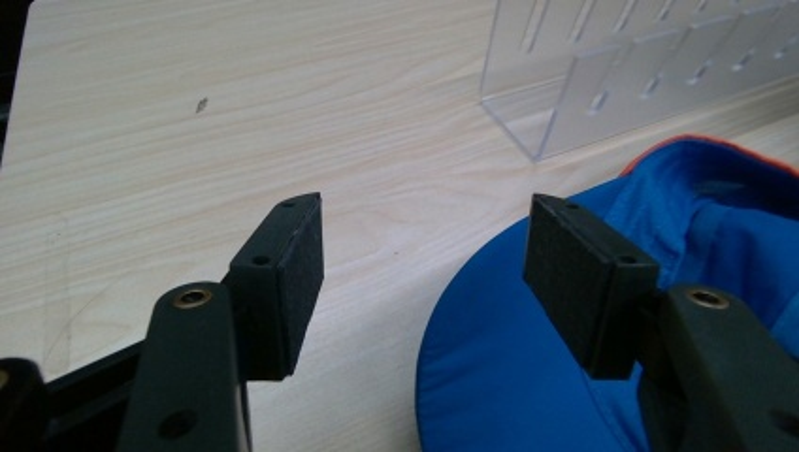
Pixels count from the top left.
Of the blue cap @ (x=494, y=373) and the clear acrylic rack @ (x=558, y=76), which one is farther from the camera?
clear acrylic rack
